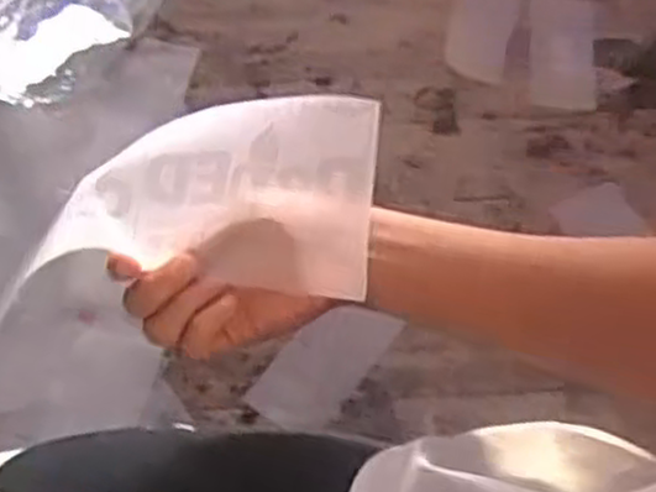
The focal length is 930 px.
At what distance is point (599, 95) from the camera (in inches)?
58.08

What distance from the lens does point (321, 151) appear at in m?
0.527

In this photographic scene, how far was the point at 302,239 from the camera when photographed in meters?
0.533

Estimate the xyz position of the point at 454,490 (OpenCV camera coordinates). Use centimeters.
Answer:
(6.2, 12.0, 46.1)

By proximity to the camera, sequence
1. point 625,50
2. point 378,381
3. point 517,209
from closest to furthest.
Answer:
point 378,381 → point 517,209 → point 625,50

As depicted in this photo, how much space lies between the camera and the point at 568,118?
1.457 meters

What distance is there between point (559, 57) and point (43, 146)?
82.1 cm

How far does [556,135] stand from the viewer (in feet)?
4.724

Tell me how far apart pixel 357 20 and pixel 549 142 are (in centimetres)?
37.1

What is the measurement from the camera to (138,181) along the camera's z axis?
1.594 feet

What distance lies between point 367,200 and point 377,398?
2.310 feet

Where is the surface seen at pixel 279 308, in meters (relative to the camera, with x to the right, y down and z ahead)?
(-0.028, 0.036, 0.535)

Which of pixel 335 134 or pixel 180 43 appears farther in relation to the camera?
pixel 180 43

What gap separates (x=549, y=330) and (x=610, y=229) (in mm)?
941

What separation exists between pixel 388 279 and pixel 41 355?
0.802m

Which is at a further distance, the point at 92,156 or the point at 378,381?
the point at 92,156

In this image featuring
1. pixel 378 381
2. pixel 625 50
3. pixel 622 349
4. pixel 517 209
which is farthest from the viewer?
pixel 625 50

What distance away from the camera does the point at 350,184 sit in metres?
0.539

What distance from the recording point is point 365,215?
544mm

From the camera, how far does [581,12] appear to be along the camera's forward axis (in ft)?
5.262

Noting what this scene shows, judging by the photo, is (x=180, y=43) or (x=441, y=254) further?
(x=180, y=43)

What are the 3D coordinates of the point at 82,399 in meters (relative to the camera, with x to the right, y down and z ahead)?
(-0.327, 0.205, 1.240)

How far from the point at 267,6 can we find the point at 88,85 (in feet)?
1.054
